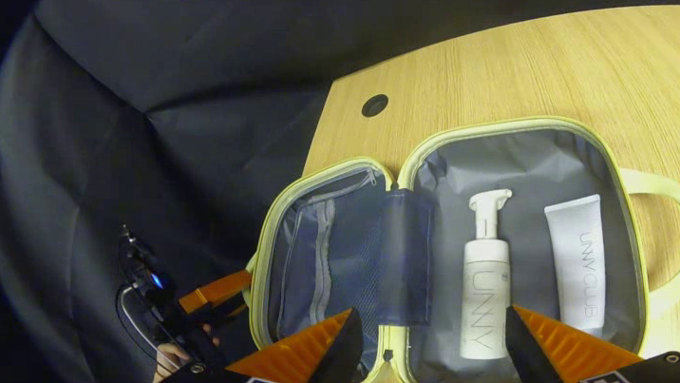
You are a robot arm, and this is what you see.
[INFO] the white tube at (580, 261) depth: 203 mm
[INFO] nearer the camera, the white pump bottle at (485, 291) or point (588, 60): The white pump bottle at (485, 291)
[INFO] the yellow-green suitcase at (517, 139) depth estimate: 274 mm
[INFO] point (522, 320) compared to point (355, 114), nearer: Point (522, 320)
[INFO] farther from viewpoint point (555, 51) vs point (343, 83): Point (343, 83)
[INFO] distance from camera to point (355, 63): 546 mm
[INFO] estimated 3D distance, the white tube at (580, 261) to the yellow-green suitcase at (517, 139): 157 mm
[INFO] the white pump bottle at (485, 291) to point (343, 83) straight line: 565 mm
